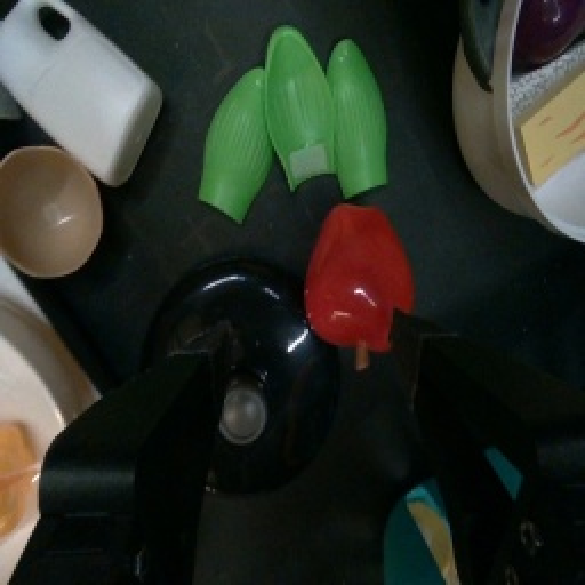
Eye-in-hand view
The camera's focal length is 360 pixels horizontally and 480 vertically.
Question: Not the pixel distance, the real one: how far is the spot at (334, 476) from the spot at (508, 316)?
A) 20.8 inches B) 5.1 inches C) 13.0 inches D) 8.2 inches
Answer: B

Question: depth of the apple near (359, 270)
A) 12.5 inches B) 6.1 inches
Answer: B

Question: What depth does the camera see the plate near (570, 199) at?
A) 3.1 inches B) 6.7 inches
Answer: B

